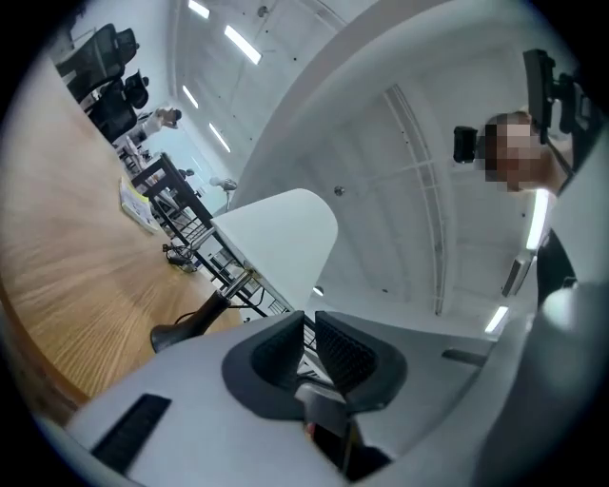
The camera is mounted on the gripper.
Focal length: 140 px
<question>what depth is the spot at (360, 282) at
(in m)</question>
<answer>The spot at (360, 282) sits about 5.539 metres away.</answer>
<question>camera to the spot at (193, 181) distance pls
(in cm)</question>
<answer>Close to 411.0 centimetres.</answer>
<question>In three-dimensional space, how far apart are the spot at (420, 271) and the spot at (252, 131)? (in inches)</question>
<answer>roughly 241.0 inches</answer>
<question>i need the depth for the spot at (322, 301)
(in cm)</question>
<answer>762.0 centimetres or so.</answer>
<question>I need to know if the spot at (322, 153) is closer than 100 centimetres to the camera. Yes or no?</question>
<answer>No</answer>
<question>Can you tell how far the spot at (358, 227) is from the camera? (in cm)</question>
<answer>Maybe 366.9 centimetres.</answer>
